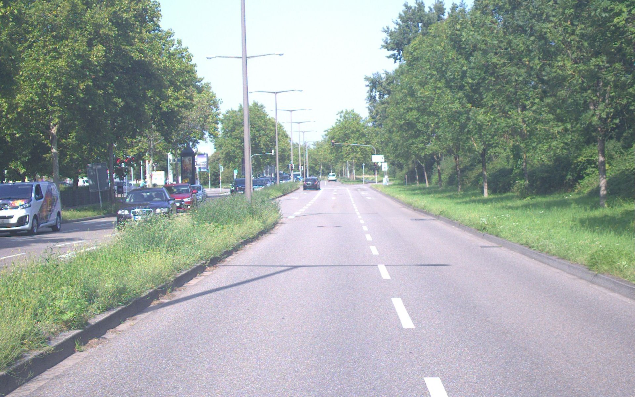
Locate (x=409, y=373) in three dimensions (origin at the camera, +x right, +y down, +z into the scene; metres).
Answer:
(0.75, 1.42, 9.08)

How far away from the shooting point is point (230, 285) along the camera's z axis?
16.6 metres

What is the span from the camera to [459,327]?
11823 mm

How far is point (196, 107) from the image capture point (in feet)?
247

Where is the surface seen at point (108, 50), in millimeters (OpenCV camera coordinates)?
(-10111, -7002, 55448)

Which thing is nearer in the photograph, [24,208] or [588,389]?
[588,389]

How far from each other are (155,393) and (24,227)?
103 ft

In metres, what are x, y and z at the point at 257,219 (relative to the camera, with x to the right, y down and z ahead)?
(-1.54, 0.65, 29.95)

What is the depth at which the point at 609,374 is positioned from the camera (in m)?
9.07

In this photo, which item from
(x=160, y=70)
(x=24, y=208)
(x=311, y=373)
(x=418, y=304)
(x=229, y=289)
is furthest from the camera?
(x=160, y=70)

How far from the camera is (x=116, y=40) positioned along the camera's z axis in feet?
193

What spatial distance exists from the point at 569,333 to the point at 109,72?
4927cm

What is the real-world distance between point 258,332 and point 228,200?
61.6 ft

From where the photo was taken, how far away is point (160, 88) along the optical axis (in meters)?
62.6

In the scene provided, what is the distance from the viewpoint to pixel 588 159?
51879mm

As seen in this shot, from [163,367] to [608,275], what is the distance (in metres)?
9.07

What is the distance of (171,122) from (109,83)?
52.1ft

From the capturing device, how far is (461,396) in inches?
318

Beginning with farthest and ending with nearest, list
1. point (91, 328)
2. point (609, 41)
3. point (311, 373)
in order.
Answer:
point (609, 41) → point (91, 328) → point (311, 373)

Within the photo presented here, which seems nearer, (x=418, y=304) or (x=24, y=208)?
(x=418, y=304)

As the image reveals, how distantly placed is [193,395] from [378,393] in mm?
1326

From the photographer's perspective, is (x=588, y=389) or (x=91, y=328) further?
(x=91, y=328)

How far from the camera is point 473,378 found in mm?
8838
